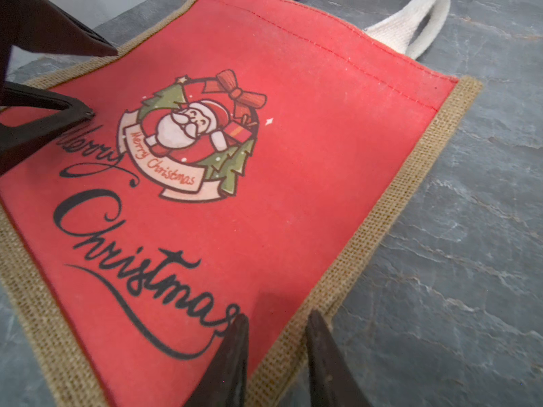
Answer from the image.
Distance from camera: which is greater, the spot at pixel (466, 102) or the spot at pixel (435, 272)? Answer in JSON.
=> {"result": "spot at pixel (466, 102)"}
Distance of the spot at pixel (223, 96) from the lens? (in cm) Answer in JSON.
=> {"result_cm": 17.1}
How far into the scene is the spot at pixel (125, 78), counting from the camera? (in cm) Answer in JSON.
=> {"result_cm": 19.1}
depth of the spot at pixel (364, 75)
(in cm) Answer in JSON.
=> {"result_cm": 16.8}
